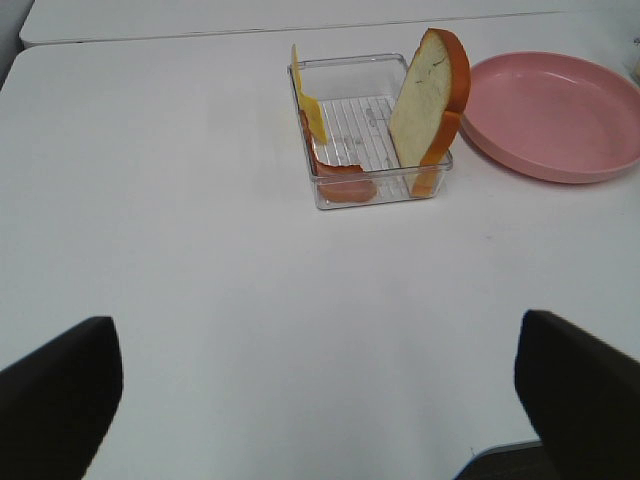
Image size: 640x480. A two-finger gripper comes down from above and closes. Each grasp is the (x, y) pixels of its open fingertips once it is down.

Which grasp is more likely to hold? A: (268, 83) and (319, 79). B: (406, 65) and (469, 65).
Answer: B

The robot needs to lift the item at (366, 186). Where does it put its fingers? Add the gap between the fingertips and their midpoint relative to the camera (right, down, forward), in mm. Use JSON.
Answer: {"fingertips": [[287, 159], [323, 147]], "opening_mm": 41, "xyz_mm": [-13, -67, 507]}

